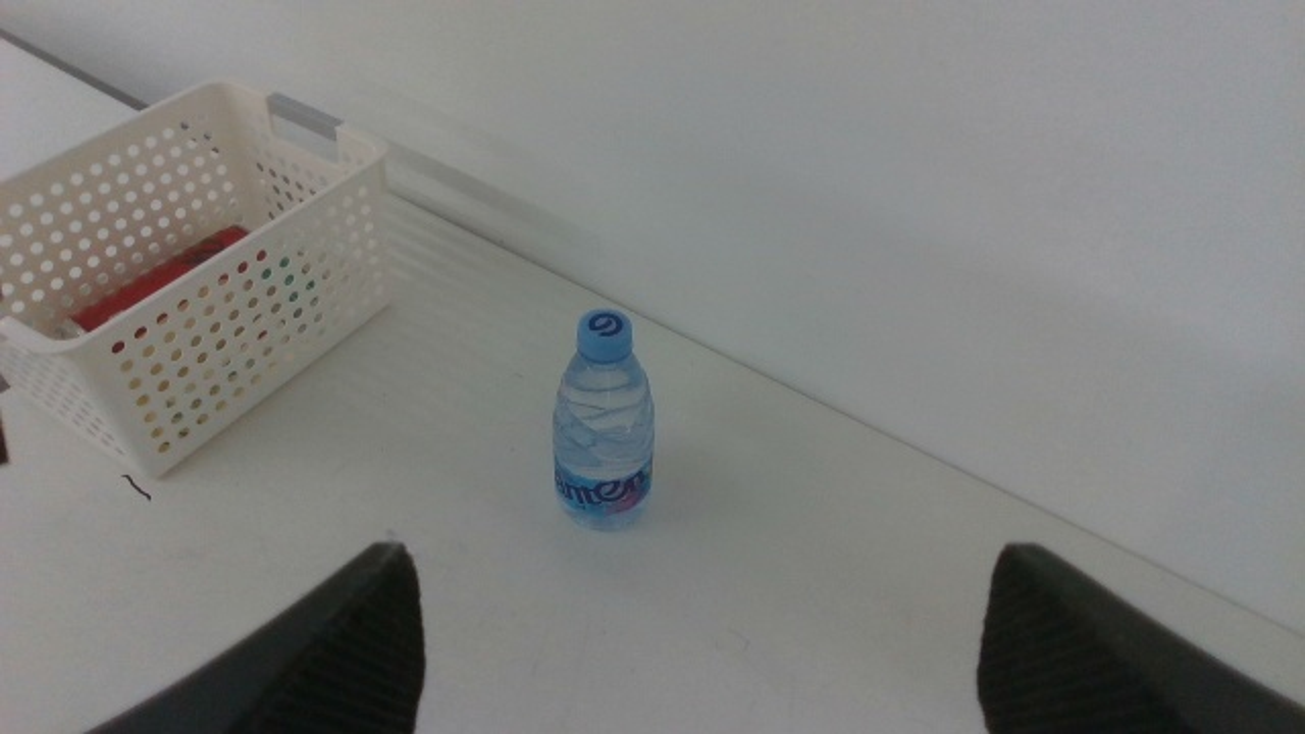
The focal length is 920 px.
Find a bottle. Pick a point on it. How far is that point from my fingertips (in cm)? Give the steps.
Where the fingertips would meet: at (696, 620), depth: about 11.9 cm
Bottle: at (604, 416), depth: about 54.3 cm
Forward = object depth - fingertip depth = 54.3 - 11.9 = 42.4 cm
Right of the fingertips: about -2.8 cm
Down from the fingertips: about -0.5 cm
Straight-line distance = sqrt(forward^2 + right^2 + down^2) = sqrt(42.4^2 + (-2.8)^2 + (-0.5)^2) = 42.5 cm
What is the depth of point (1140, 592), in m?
0.615
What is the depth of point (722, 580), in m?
0.603
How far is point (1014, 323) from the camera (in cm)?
57.6
